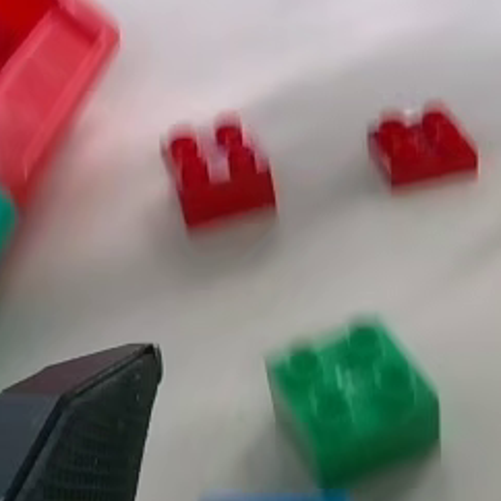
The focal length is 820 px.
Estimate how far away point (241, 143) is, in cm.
28.8
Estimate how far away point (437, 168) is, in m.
0.290
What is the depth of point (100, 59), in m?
0.310
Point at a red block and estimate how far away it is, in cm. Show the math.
Location: (220, 177)
Edge pixels: (175, 182), (263, 159)
Size in pixels = √((263 - 175)² + (182 - 159)²) = 91 px
Physical size ≈ 3.1 cm
Distance from the camera = focal length · physical size / size in pixels = 820 · 3.1 / 91 = 27.9 cm
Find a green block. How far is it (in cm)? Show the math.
Location: (355, 400)
Edge pixels: (289, 428), (421, 375)
Size in pixels = √((421 - 289)² + (428 - 375)²) = 142 px
Physical size ≈ 3.5 cm
Distance from the camera = focal length · physical size / size in pixels = 820 · 3.5 / 142 = 20.2 cm
